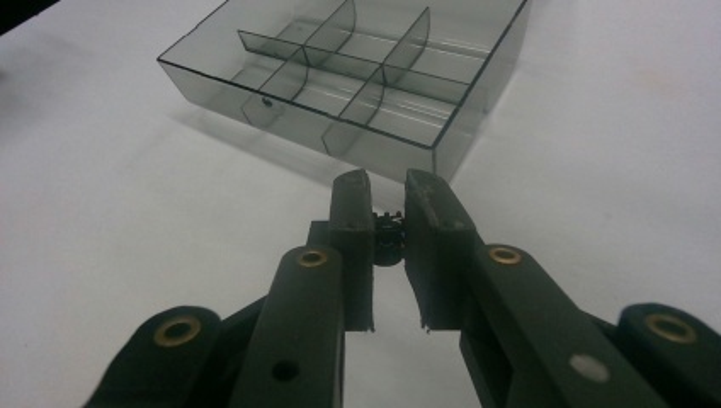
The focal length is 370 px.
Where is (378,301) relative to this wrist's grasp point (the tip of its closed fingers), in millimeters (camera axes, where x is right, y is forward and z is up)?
(0, 51, -34)

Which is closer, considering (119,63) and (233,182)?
(233,182)

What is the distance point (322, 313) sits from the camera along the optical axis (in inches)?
2.37

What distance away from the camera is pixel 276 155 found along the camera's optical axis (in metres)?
0.221

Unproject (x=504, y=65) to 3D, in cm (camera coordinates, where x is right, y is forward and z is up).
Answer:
(7.8, 19.7, 7.5)

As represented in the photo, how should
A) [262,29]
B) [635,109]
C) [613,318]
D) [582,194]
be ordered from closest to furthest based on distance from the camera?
[613,318], [582,194], [635,109], [262,29]

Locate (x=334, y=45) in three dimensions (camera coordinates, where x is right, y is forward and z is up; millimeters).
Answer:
(-17, 257, 112)

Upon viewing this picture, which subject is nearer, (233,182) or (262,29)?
(233,182)

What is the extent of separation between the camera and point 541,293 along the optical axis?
0.064 m

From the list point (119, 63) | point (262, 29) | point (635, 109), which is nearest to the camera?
point (635, 109)

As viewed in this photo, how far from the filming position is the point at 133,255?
7.78 inches

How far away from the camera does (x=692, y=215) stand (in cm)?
16.1

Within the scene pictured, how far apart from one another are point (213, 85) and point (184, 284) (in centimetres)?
10.8

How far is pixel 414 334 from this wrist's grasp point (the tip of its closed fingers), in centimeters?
6.2

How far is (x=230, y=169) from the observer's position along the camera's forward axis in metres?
0.221

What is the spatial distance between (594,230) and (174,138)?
0.814ft

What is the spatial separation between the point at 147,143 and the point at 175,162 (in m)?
0.033

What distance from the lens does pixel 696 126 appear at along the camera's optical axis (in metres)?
0.184

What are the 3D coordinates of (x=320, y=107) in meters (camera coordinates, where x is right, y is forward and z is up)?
(-0.024, 0.234, 0.061)

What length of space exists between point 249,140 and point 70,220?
0.381 feet

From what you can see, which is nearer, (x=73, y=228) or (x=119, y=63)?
(x=73, y=228)

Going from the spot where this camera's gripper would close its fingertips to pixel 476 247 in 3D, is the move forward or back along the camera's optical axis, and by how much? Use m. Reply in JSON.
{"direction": "back", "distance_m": 0.034}

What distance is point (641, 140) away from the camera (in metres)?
0.185

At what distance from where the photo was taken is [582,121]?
197 millimetres

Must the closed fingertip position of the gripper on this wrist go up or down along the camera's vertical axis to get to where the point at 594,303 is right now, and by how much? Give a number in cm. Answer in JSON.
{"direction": "down", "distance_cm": 3.2}

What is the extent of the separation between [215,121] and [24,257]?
133mm

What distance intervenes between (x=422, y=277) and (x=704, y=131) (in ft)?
0.627
